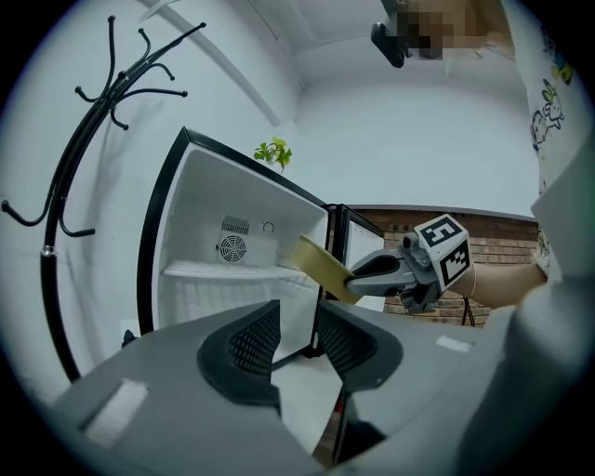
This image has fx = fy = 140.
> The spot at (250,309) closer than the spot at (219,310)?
yes
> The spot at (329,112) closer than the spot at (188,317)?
no
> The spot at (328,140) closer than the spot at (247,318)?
no
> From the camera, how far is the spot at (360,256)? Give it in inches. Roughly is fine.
17 inches
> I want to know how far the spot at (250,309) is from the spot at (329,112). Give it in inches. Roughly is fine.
60 inches
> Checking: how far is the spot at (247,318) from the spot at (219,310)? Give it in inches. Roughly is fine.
16 inches
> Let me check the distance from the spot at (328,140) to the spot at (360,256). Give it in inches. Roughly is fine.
38 inches
